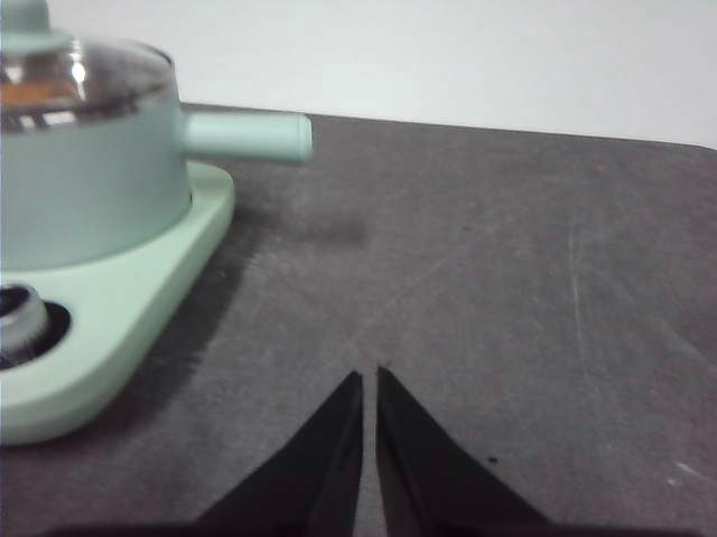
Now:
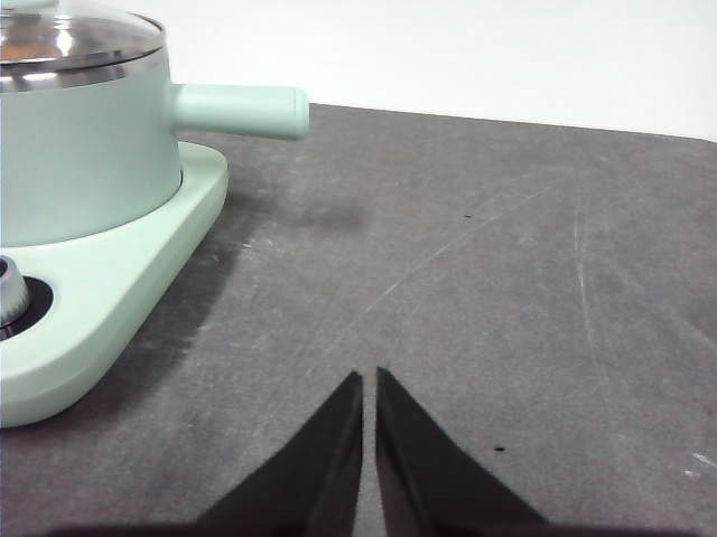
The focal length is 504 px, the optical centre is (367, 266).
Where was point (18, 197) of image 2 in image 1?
[37, 225]
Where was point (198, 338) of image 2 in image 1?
[207, 354]
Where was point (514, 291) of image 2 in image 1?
[510, 304]
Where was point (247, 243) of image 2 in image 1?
[253, 258]
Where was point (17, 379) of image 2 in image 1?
[41, 400]
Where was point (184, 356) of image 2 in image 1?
[193, 371]
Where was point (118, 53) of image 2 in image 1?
[131, 91]
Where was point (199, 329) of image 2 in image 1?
[208, 345]
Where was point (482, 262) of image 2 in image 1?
[479, 275]
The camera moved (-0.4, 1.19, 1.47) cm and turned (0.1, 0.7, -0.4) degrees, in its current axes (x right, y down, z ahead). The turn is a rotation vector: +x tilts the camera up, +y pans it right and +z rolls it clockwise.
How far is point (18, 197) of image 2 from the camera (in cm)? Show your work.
In image 1: (37, 225)
Lens distortion: small
With the camera's turn undone = (37, 225) rotated by (-0.1, -0.7, 0.4) degrees = (28, 223)
Shift in y = 223 − 197 = 26 px
Pixels from centre = 223 − 266 = -43 px
Depth = (focal length × move down − pixels from centre × move ahead) ÷ shift = (504 × 1.19 − (-43) × 1.47) ÷ 26 = (599.76 − (-63.21)) ÷ 26 = 662.97 ÷ 26 = 25.5 cm
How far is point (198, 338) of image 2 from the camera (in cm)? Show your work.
In image 1: (207, 354)
Lens distortion: small
With the camera's turn undone = (207, 354) rotated by (-0.1, -0.7, 0.4) degrees = (200, 354)
Shift in y = 354 − 338 = 16 px
Pixels from centre = 354 − 266 = 88 px
Depth = (focal length × move down − pixels from centre × move ahead) ÷ shift = (504 × 1.19 − 88 × 1.47) ÷ 16 = (599.76 − 129.36) ÷ 16 = 470.4 ÷ 16 = 29.4 cm
